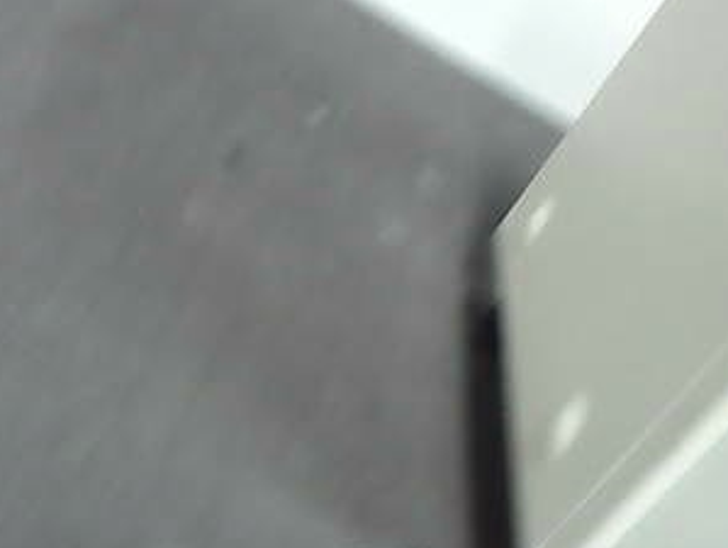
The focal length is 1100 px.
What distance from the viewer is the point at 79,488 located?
0.281m

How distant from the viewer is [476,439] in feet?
1.284

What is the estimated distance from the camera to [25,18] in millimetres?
460

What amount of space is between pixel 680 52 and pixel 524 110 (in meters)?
0.339

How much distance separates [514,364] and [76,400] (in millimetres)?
149

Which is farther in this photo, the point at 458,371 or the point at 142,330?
the point at 458,371

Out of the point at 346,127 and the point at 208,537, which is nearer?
the point at 208,537

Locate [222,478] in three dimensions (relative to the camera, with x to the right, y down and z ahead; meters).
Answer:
(-0.040, 0.058, 0.310)

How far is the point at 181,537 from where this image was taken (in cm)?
28.6

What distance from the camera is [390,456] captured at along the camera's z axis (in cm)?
35.8

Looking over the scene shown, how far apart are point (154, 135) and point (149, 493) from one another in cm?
18.9

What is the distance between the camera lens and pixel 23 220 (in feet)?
1.166

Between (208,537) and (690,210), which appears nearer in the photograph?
(208,537)

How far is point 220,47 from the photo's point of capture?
54.0cm

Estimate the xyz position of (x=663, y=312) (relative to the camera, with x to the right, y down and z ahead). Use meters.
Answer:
(0.081, 0.011, 0.298)

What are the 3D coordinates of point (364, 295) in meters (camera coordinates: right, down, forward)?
(0.000, 0.009, 0.429)

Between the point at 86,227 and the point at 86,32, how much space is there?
143mm

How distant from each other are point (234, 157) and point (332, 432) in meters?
0.155

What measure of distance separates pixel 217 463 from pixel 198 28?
0.289 metres

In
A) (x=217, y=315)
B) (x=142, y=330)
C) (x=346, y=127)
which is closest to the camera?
(x=142, y=330)

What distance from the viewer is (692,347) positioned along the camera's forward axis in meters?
0.276

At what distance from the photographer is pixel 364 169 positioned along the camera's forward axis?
1.704 ft

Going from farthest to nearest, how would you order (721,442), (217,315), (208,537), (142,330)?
(217,315)
(142,330)
(208,537)
(721,442)
